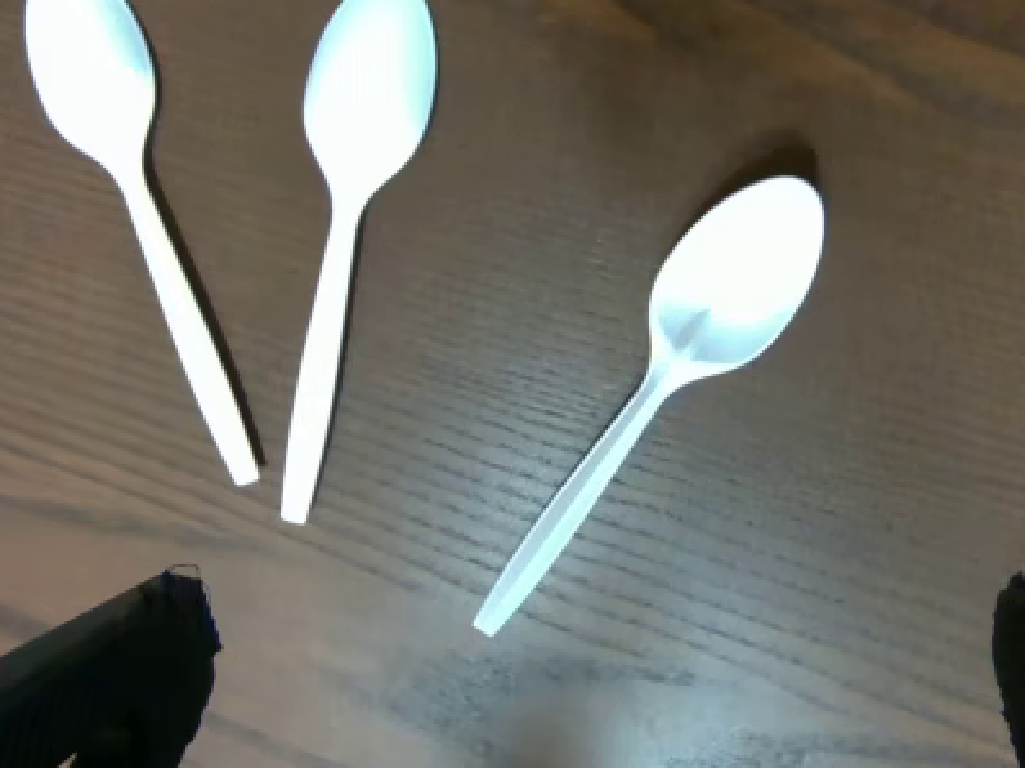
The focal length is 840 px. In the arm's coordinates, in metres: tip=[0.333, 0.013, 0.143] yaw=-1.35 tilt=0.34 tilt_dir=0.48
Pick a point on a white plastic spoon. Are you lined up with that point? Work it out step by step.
White plastic spoon: at (737, 271)
Spot straight below the gripper: (638, 374)
Offset right in the picture ≈ 0.027 m
Offset up in the picture ≈ 0.031 m
Picture right, in the arm's axes = (cos(yaw), sin(yaw)) = (cos(-1.35), sin(-1.35)) = (0.219, -0.976)
Picture up, in the arm's axes = (-sin(yaw), cos(yaw)) = (0.976, 0.219)
Move = offset right · picture right + offset up · picture up = 0.027 · (0.219, -0.976) + 0.031 · (0.976, 0.219) = (0.036, -0.020) m
New position = tip + move = (0.333, 0.013) + (0.036, -0.020) = (0.369, -0.007) m
Distance to move = √(0.036² + (-0.020)²) = 0.041 m
Lined up (within 0.02 m)? 0.041 ≥ 0.02, so no
